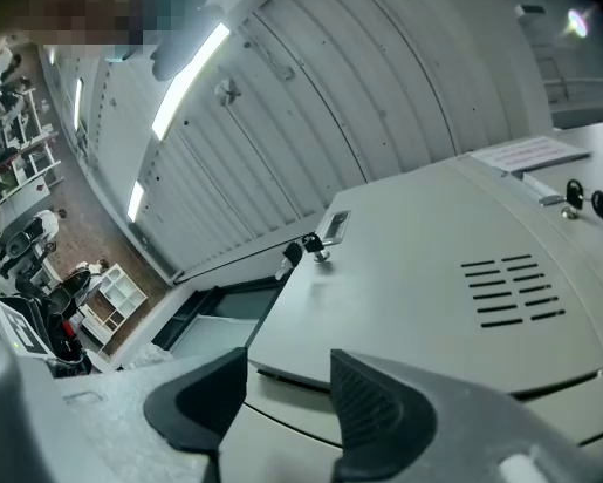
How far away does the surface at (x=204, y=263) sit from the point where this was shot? ~3.15 metres
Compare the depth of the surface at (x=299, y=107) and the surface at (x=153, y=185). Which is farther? the surface at (x=153, y=185)
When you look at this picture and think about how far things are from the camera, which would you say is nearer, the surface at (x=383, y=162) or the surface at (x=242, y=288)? the surface at (x=383, y=162)
